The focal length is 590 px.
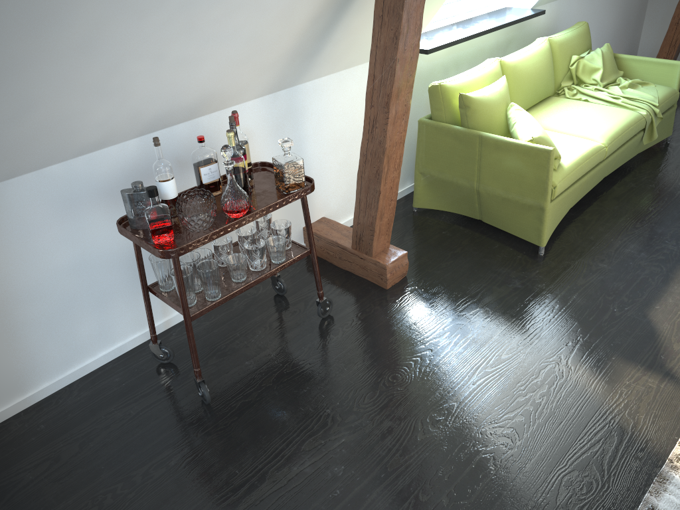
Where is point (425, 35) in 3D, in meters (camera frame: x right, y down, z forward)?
(0.55, -1.41, 3.78)

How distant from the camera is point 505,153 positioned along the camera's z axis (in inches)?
125

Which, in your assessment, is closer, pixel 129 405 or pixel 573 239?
pixel 129 405

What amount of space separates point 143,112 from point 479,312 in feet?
5.77

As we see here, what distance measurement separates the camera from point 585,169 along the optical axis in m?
3.33

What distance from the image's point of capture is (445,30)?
3867 millimetres

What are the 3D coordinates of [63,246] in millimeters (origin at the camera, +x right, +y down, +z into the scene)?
(-1108, -33, 2360)

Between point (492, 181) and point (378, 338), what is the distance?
1185 millimetres

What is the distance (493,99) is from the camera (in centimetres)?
331

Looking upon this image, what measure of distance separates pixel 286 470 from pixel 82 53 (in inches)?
61.1

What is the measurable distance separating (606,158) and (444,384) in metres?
2.01

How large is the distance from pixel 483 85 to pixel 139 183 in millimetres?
2219

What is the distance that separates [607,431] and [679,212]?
6.44 ft

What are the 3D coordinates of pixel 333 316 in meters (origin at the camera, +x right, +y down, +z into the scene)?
(-0.03, 0.30, 2.89)

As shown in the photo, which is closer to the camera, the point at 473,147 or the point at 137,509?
the point at 137,509

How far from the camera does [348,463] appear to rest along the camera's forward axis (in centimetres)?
215

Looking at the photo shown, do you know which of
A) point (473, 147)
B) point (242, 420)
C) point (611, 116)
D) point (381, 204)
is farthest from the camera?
point (611, 116)

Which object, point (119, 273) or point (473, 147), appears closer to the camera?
point (119, 273)

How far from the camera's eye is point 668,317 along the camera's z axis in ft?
9.03

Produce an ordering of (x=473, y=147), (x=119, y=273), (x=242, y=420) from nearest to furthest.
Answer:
1. (x=242, y=420)
2. (x=119, y=273)
3. (x=473, y=147)

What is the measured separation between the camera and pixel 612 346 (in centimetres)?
260

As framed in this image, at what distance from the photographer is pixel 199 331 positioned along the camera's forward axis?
9.32ft

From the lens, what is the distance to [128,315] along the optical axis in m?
2.70
